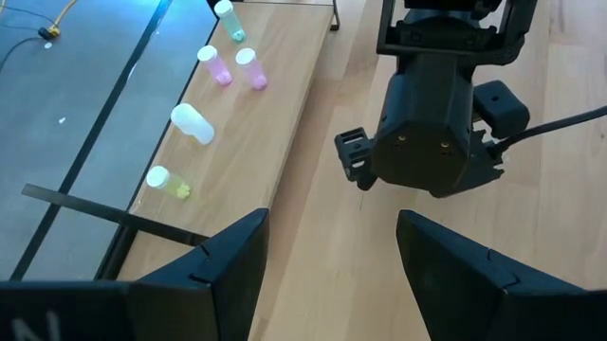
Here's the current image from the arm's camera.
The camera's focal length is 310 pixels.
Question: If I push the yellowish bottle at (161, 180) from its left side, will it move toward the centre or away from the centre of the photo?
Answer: toward the centre

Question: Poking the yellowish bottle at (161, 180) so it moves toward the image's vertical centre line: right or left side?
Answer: left

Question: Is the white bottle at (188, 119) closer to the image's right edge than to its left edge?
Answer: no

